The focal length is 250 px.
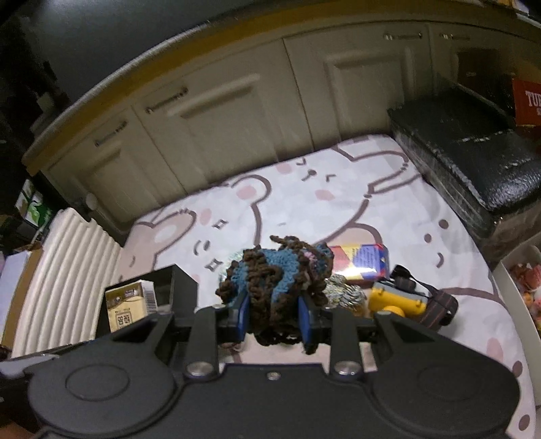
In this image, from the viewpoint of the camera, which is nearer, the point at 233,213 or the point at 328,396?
the point at 328,396

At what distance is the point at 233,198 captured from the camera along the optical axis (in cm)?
53.8

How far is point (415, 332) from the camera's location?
7.0 cm

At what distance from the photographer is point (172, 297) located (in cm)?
33.3

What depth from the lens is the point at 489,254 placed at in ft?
1.074

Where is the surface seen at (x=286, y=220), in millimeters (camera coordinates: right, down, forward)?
(19, -25, 452)

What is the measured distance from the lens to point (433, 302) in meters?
0.242

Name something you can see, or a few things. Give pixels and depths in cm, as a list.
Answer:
- yellow headlamp (395, 300): 25.9 cm
- multicoloured small box (358, 261): 33.5 cm

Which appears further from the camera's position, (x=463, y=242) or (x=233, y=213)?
(x=233, y=213)

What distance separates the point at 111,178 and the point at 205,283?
40.5cm

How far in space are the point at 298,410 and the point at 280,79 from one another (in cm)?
52.8

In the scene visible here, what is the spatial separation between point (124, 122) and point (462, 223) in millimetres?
700

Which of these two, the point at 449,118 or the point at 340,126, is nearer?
the point at 449,118

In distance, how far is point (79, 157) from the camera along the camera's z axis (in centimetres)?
47.5

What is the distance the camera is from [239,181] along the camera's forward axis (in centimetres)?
56.8

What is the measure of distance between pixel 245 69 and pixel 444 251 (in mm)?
481

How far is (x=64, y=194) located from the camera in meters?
0.537

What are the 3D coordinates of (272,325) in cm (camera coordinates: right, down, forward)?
(-0.2, 4.5, 11.8)
